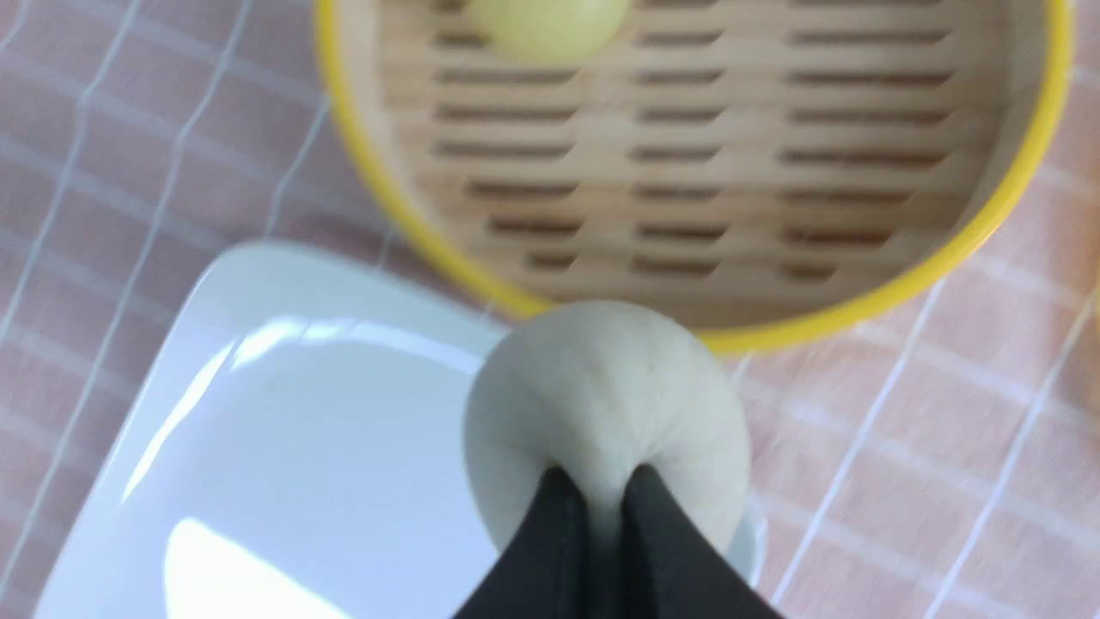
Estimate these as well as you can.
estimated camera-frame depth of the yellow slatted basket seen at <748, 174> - 260 millimetres
